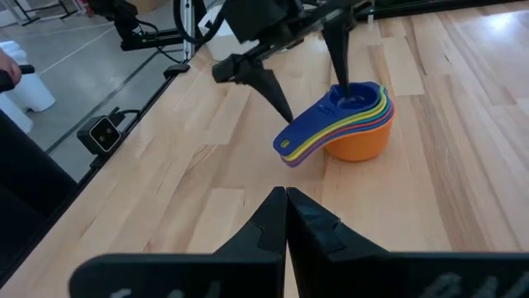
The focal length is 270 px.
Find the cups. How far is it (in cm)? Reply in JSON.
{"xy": [347, 124], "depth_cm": 27.1}
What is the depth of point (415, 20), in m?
0.560
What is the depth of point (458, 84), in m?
0.383
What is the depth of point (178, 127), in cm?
44.7
